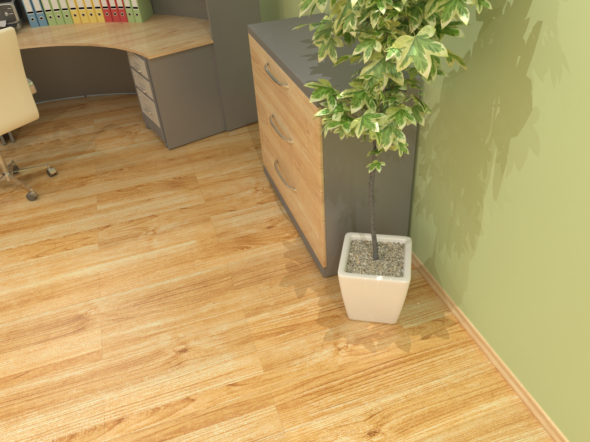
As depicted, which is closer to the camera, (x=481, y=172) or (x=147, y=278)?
(x=481, y=172)

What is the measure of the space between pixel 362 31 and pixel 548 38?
0.52 metres

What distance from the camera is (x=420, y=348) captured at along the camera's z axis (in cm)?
221

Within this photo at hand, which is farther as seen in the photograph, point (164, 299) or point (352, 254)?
point (164, 299)

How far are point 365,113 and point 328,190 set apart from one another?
67 cm

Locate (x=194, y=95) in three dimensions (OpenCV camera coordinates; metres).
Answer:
(-0.73, -0.90, 3.69)

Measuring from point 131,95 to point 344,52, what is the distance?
2890 mm

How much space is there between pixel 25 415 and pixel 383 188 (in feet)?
5.89

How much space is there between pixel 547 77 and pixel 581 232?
46cm

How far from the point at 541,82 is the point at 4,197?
10.8 feet

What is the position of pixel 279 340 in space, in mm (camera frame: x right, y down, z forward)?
(-71, 538, 2287)

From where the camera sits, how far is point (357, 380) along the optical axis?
2.10 meters

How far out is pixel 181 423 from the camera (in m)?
1.99

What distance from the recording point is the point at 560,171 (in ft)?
4.98

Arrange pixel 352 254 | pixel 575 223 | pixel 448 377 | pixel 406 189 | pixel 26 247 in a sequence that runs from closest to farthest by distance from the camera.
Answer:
1. pixel 575 223
2. pixel 448 377
3. pixel 352 254
4. pixel 406 189
5. pixel 26 247

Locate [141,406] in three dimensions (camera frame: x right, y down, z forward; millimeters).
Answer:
(-619, 750, 2061)

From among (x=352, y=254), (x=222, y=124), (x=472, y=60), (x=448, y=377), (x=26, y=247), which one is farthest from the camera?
(x=222, y=124)

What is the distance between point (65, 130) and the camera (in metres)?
4.17

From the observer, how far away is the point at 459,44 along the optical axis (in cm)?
184

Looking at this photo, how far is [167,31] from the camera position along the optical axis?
3.77 m

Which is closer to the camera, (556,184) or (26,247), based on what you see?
(556,184)

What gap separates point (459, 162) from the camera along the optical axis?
79.7 inches

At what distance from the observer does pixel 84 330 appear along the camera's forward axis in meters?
2.41
